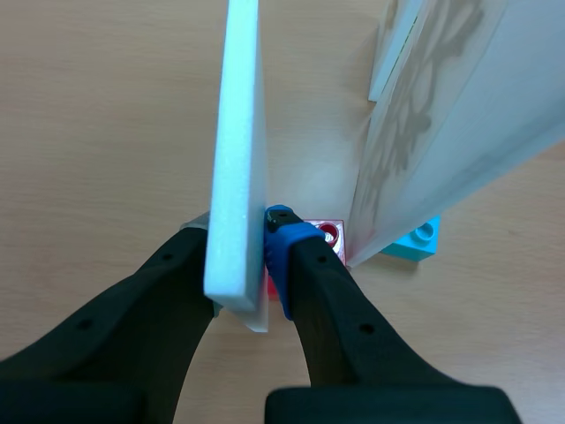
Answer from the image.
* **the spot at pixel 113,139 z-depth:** 19.8 centimeters
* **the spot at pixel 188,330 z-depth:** 9.7 centimeters
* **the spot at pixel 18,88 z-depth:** 20.8 centimeters
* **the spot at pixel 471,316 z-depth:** 16.9 centimeters
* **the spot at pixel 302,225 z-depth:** 10.8 centimeters
